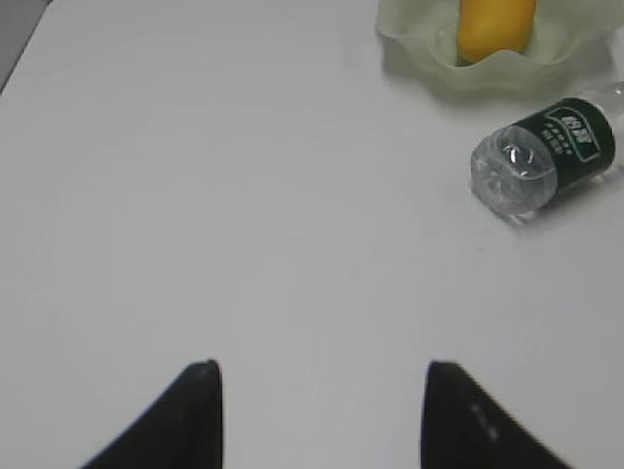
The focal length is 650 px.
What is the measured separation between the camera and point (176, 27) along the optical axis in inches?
25.20

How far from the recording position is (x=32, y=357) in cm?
39.7

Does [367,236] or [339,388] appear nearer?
[339,388]

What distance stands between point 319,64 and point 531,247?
0.260 meters

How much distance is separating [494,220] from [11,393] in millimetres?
324

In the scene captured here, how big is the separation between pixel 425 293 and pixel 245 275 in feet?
0.385

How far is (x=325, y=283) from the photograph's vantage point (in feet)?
1.389

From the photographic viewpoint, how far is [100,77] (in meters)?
0.589

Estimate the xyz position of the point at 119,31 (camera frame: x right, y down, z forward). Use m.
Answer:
(-0.188, -0.198, 0.640)

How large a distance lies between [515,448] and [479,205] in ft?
1.275

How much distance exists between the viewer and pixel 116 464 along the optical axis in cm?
8.3

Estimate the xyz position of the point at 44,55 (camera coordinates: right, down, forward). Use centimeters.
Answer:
(-25.2, -16.8, 61.8)

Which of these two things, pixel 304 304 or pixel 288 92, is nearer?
pixel 304 304

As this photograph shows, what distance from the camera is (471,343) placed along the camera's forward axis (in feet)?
1.276

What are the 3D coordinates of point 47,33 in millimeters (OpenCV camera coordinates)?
(-259, -196, 642)

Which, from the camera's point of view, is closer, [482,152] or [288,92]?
[482,152]

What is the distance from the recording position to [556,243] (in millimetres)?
436

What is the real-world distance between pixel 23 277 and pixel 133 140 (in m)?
0.147

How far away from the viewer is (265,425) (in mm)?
361

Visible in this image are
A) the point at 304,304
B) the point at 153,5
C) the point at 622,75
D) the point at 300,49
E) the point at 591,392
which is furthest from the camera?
the point at 153,5

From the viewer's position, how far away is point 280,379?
0.379 metres

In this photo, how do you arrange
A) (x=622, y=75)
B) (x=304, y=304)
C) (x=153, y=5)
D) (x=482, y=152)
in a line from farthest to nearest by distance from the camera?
(x=153, y=5) > (x=622, y=75) > (x=482, y=152) > (x=304, y=304)

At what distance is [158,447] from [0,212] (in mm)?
448
